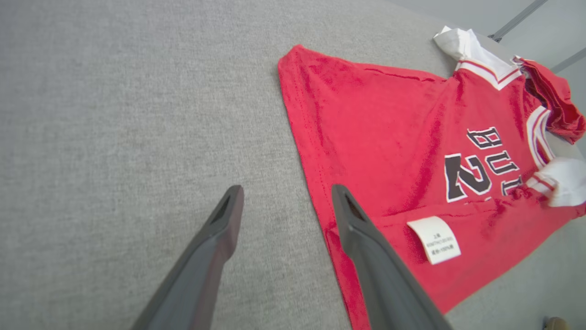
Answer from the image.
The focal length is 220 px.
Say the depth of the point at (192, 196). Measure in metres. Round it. Around 0.13 m.
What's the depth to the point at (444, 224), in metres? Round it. Around 0.16 m.
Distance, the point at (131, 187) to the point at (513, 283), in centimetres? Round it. Close to 33 cm.
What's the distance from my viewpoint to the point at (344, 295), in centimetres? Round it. Looks like 14 cm.
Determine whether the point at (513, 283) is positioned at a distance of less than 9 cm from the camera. no
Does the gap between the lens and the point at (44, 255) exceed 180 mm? no
